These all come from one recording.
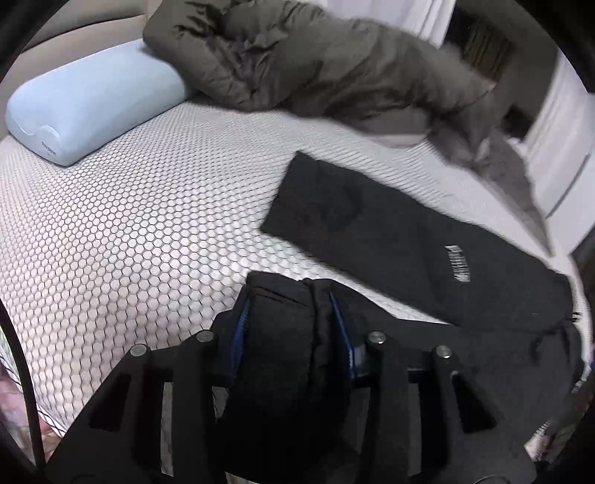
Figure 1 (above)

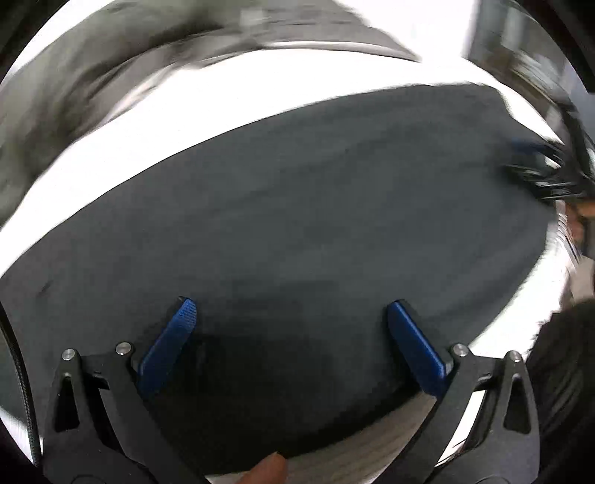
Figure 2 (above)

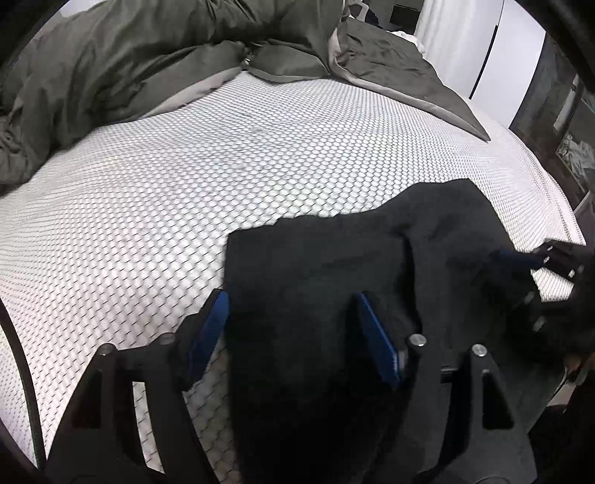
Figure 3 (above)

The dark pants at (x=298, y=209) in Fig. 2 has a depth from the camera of 154 mm.
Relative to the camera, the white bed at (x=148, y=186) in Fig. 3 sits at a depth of 206 mm.
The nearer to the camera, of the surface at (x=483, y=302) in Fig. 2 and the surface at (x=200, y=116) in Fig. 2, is the surface at (x=483, y=302) in Fig. 2.
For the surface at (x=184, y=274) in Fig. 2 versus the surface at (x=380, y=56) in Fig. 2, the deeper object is the surface at (x=380, y=56) in Fig. 2.
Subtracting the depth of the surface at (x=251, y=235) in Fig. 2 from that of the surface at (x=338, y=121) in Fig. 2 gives 61 mm.
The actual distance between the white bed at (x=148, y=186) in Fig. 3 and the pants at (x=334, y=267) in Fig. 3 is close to 208 mm.
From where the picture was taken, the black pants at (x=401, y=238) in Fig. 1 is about 250 mm away.
